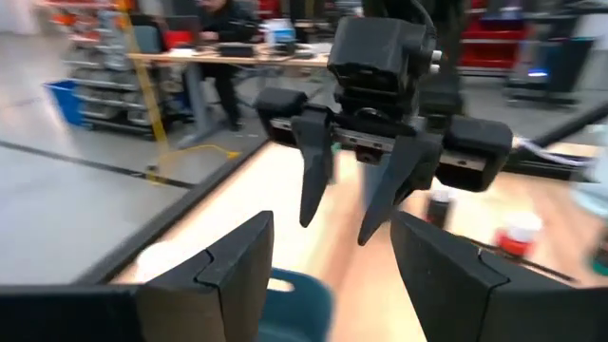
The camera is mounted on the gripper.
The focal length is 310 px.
How far into the scene is the white cap seen at <524, 223>, counting from the camera? Tell me briefly. Answer: Approximately 0.314 m.
Do we move right or left to line up with the white cap seen at <524, 223>? Tell me briefly. Answer: I'd say right.
